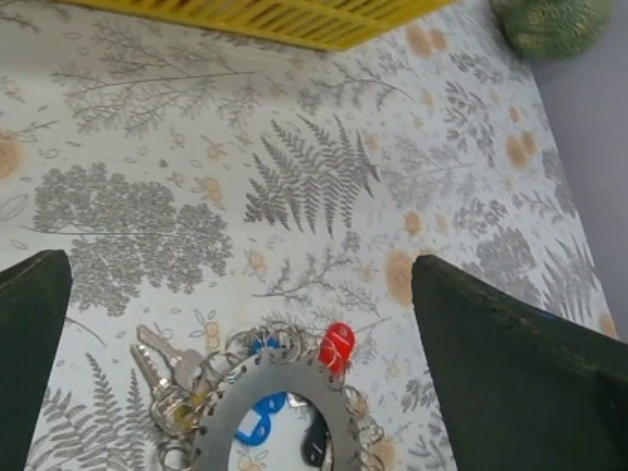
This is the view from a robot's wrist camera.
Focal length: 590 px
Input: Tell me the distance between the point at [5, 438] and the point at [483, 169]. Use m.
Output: 0.592 m
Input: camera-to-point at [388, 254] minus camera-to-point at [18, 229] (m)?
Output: 0.204 m
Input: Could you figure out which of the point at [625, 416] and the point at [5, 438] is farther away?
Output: the point at [5, 438]
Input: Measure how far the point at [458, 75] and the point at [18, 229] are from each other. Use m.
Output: 0.507 m
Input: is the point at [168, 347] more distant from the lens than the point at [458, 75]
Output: no
